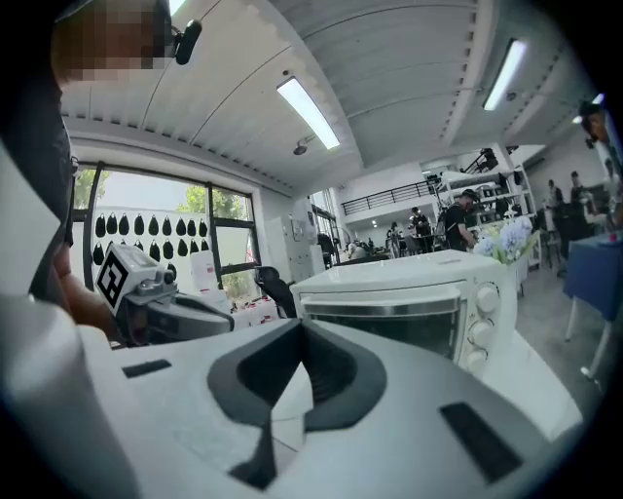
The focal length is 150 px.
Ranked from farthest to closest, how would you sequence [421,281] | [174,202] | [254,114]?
[174,202]
[254,114]
[421,281]

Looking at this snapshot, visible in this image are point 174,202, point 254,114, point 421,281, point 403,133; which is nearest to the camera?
point 421,281

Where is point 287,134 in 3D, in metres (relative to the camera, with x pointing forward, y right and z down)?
(1.895, -0.261, -1.714)

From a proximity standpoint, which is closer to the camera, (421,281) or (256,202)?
(421,281)

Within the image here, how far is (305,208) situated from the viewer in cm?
440.0

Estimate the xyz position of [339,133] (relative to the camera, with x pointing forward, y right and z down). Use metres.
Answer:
(2.006, 0.559, -1.879)

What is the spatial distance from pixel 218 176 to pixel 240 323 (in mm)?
2281

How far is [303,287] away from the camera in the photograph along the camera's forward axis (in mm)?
335

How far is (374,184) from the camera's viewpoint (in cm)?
524.2

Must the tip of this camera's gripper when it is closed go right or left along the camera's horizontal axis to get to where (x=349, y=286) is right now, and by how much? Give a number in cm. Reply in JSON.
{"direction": "right", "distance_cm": 9.4}

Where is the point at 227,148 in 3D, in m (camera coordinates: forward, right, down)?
(1.856, -1.195, -1.536)

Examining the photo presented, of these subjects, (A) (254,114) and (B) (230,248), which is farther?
(B) (230,248)

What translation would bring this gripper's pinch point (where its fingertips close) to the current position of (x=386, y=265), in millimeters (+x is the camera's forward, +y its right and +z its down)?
(252, 224, -7)

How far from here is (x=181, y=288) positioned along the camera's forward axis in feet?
5.230

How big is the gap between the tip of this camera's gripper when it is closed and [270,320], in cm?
243.1

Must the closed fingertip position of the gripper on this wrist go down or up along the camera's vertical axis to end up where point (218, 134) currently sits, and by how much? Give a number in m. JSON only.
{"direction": "up", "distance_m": 1.600}

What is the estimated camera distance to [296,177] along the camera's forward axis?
10.837 feet

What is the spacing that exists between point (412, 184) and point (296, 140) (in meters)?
4.904

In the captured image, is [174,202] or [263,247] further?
[263,247]

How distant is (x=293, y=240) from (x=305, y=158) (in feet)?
5.310

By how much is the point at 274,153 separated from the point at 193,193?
151.3 centimetres

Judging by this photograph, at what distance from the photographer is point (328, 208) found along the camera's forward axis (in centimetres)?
491.2

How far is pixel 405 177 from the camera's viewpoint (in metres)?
4.653

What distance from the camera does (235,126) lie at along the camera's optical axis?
4.869 feet

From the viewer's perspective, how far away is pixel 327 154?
2.578 metres

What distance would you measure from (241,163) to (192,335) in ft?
9.565

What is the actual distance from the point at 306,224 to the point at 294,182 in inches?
46.22
